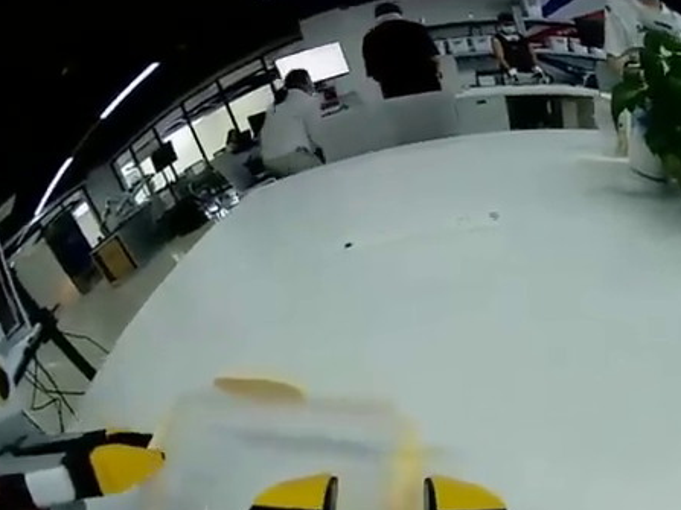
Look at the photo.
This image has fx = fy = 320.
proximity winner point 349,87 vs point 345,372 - point 345,372
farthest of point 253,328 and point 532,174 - point 532,174
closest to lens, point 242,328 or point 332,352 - point 332,352
